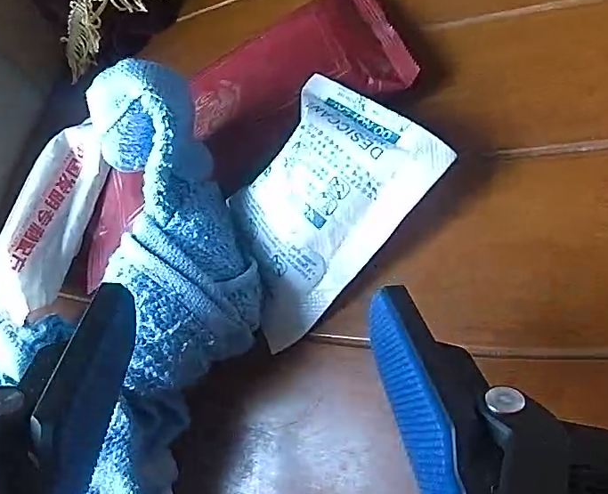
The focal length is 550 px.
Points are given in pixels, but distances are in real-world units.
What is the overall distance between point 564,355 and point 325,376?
0.246 feet

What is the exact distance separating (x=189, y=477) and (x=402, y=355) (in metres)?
0.117

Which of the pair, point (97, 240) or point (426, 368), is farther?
point (97, 240)

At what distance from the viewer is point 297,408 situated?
6.89 inches

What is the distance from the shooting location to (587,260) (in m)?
0.143

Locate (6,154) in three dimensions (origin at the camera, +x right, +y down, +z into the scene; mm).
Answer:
(-234, -67, 384)

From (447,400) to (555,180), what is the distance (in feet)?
0.322

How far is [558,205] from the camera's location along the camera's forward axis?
15.3 centimetres

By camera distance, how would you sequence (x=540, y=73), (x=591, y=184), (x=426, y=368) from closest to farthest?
(x=426, y=368) < (x=591, y=184) < (x=540, y=73)

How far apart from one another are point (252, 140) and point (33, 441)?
0.481ft

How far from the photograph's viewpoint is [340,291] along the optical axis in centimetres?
17.6

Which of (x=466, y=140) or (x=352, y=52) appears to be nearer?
(x=466, y=140)

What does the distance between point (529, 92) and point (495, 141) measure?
0.022 metres

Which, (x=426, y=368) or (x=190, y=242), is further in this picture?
(x=190, y=242)

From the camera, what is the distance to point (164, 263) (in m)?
0.170

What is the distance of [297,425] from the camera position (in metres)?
0.172

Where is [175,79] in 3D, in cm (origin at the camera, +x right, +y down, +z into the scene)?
(-4.3, -5.6, 17.4)

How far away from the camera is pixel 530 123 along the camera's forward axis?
0.551ft

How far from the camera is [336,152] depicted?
168 millimetres

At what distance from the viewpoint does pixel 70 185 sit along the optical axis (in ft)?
0.880

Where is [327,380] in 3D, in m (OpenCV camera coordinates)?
(0.008, 0.043, 0.174)

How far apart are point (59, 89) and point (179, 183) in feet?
0.921

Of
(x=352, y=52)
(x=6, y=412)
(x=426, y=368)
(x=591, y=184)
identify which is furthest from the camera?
(x=352, y=52)
